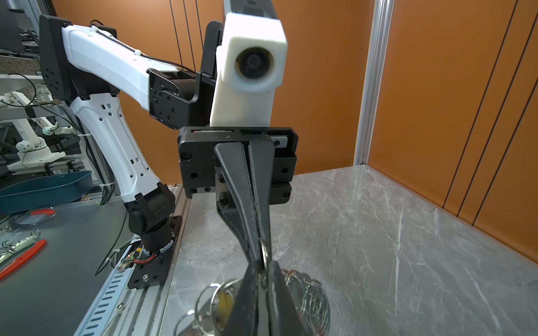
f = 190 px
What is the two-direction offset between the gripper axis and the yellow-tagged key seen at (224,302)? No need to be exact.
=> Left: 0.04 metres, down: 0.11 metres
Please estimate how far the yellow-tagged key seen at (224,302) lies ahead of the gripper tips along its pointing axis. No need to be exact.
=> 0.05 metres
